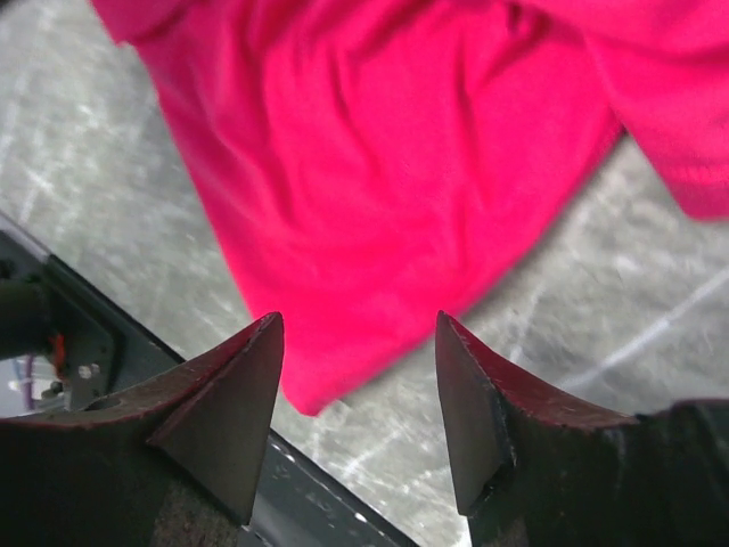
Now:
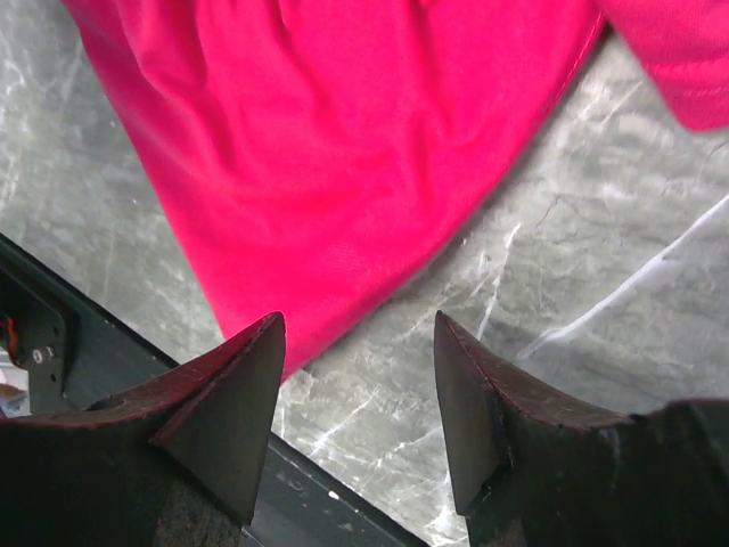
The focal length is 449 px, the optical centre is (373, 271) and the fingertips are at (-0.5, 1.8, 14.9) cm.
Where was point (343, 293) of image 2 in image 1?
[383, 335]
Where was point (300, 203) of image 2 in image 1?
[348, 253]
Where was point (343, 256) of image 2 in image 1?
[385, 303]
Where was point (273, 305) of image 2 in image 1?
[319, 342]
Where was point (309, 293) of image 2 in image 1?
[353, 333]
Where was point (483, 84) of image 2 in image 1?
[518, 167]
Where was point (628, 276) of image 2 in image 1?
[637, 336]
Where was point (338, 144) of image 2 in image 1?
[387, 205]
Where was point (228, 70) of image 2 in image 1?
[290, 134]
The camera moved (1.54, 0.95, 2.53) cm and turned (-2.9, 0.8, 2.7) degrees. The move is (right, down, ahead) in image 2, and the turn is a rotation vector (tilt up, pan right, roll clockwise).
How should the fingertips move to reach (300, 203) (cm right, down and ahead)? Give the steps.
Same point in image 1: (348, 253)
Lens distortion: small
Corrected for the turn = (348, 253) rotated by (2.9, -0.8, -2.7) degrees = (340, 232)
Shift in x = 340 − 300 = 40 px
Pixels from centre = 340 − 373 = -33 px
Depth = (focal length × move right − pixels from centre × move ahead) / shift = (449 × 1.54 − (-33) × 2.53) / 40 = (691.46 − (-83.49)) / 40 = 774.95 / 40 = 19.4 cm
Right of the camera = (x − centre x) × depth / focal length = (300 − 373) × 19.4 / 449 = -3.2 cm
Down from the camera = (y − centre y) × depth / focal length = (203 − 271) × 19.4 / 449 = -2.9 cm
Offset = (right, down, depth) − fingertips = (-3.2, -2.9, 19.4) − (-0.5, 1.8, 14.9) = (-2.7, -4.7, 4.5) cm
Between the fingers? no
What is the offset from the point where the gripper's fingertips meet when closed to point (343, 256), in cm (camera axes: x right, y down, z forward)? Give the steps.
Same point in image 1: (385, 303)
Lens distortion: small
Corrected for the turn = (385, 303) rotated by (2.9, -0.8, -2.7) degrees = (380, 280)
Shift in x = 380 − 343 = 37 px
Pixels from centre = 380 − 373 = 7 px
Depth = (focal length × move right − pixels from centre × move ahead) / shift = (449 × 1.54 − 7 × 2.53) / 37 = (691.46 − 17.71) / 37 = 673.75 / 37 = 18.2 cm
Right of the camera = (x − centre x) × depth / focal length = (343 − 373) × 18.2 / 449 = -1.2 cm
Down from the camera = (y − centre y) × depth / focal length = (256 − 271) × 18.2 / 449 = -0.6 cm
Offset = (right, down, depth) − fingertips = (-1.2, -0.6, 18.2) − (-0.5, 1.8, 14.9) = (-0.7, -2.4, 3.3) cm
Between the fingers? no
